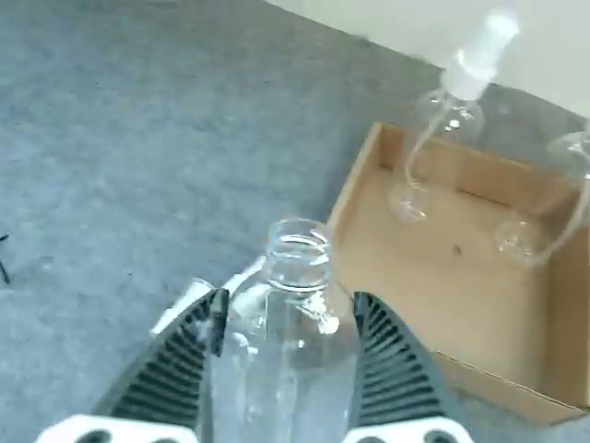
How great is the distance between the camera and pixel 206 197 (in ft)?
1.025

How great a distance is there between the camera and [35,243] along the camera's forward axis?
0.284 meters

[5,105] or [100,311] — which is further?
[5,105]

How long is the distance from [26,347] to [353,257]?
0.206 m

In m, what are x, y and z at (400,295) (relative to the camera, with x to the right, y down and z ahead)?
(0.061, 0.048, 0.270)

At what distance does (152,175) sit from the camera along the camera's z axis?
1.061 feet

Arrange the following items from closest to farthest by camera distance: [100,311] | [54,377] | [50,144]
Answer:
[54,377]
[100,311]
[50,144]

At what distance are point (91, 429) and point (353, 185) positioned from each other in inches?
8.71

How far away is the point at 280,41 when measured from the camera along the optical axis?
0.437 meters

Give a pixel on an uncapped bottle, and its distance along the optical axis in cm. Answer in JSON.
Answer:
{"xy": [293, 323], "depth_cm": 10.8}

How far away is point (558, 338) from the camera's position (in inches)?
9.59

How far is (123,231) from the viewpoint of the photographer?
293mm

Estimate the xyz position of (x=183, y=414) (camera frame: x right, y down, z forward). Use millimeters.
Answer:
(-23, 37, 80)

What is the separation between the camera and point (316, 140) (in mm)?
353

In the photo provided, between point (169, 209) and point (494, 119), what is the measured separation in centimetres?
29.1

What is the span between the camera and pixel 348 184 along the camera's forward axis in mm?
271

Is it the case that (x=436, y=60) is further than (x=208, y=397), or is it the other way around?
(x=436, y=60)

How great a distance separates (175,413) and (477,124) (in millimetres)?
225
